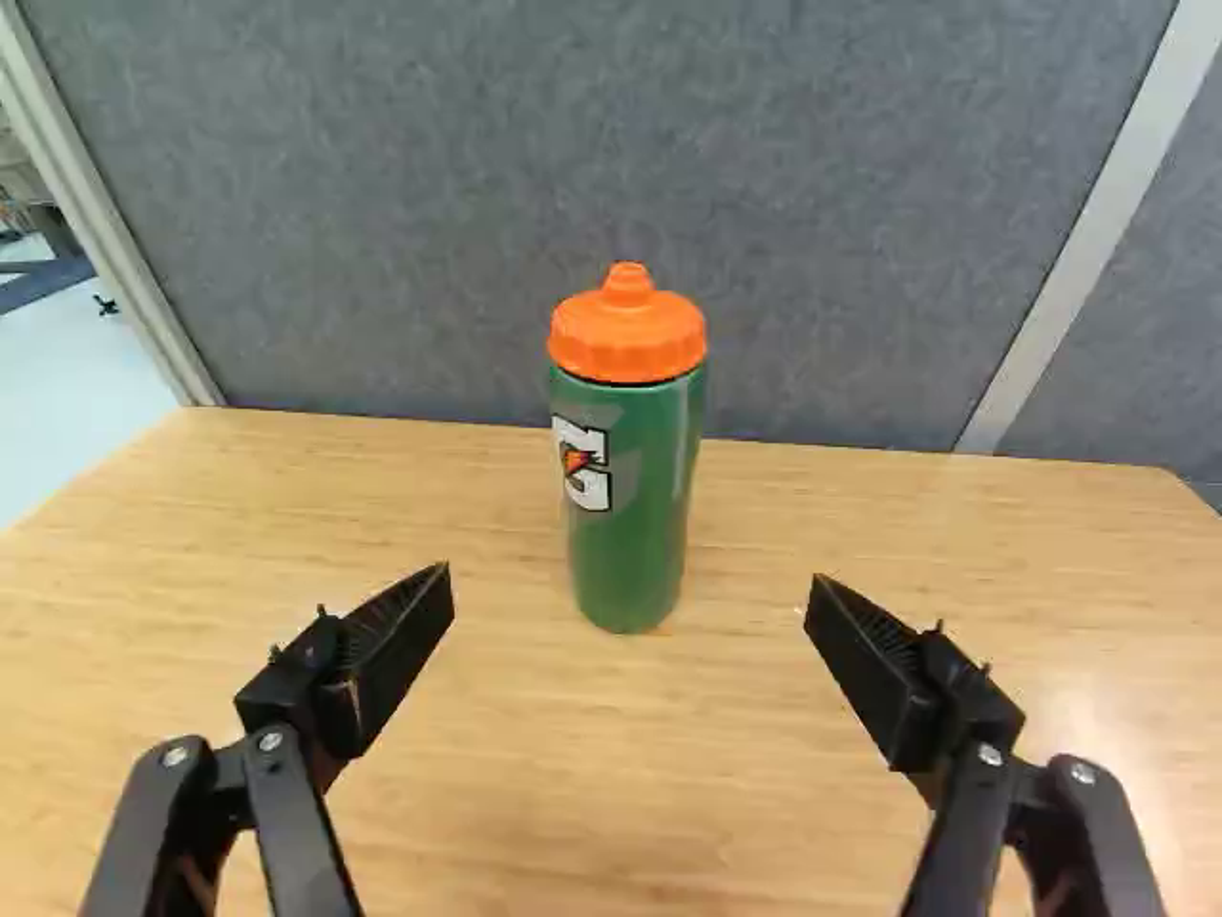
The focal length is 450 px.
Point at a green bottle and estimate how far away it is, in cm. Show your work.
Location: (631, 499)
Edges: (556, 447), (697, 447)
Apparent span = 697 - 556 = 141 px
Physical span: about 6.7 cm
Depth = focal length * physical span / apparent span = 450 * 6.7 / 141 = 21.4 cm
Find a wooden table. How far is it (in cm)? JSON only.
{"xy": [631, 784], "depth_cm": 23.3}
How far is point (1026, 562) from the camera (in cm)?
35.0
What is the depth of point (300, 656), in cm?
11.9
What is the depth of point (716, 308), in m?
0.41
